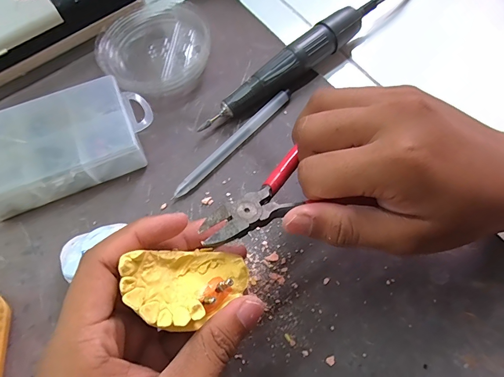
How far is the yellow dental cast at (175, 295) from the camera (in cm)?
16.8
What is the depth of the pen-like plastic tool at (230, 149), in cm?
27.1
